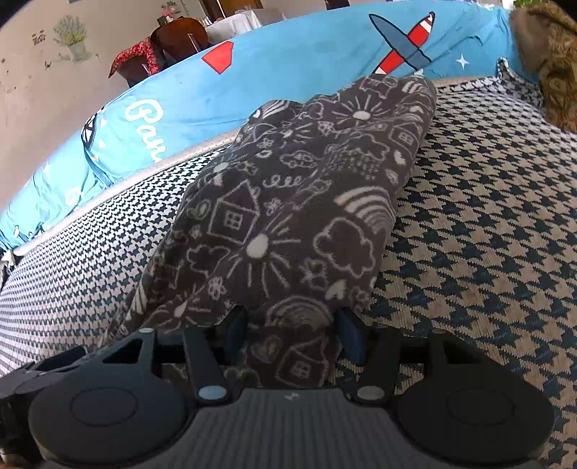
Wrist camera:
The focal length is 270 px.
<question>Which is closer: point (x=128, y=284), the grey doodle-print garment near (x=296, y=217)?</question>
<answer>the grey doodle-print garment near (x=296, y=217)</answer>
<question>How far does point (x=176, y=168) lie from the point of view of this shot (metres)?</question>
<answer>about 0.410 m</answer>
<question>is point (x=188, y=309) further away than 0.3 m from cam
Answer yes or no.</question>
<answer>no</answer>
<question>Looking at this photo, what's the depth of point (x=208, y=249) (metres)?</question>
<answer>about 0.197 m</answer>
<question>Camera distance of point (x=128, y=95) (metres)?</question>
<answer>about 0.388 m</answer>
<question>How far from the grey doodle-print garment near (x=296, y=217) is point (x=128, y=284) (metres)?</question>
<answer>about 0.228 m</answer>
